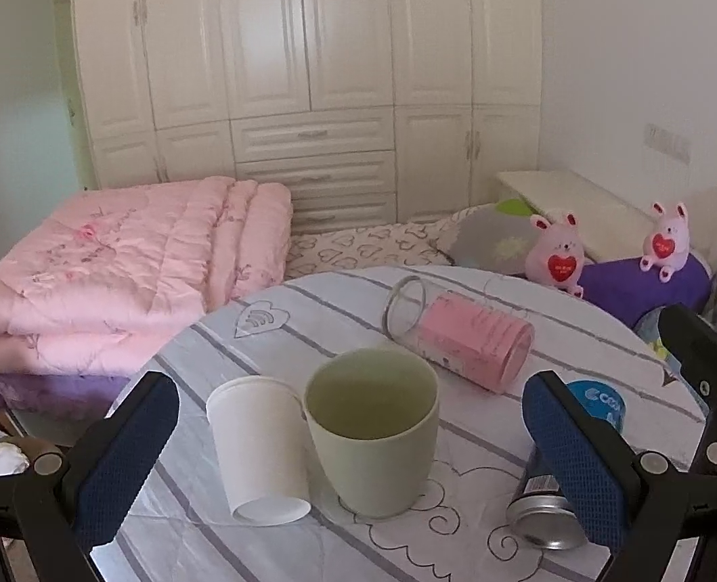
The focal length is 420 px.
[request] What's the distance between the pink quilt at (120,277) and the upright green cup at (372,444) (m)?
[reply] 0.880 m
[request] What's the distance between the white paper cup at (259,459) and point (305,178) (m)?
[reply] 1.856 m
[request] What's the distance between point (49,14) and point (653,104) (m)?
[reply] 3.925 m
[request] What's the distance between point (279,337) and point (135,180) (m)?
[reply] 1.906 m
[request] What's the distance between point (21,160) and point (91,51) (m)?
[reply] 1.200 m
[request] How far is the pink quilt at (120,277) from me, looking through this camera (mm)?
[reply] 868 mm
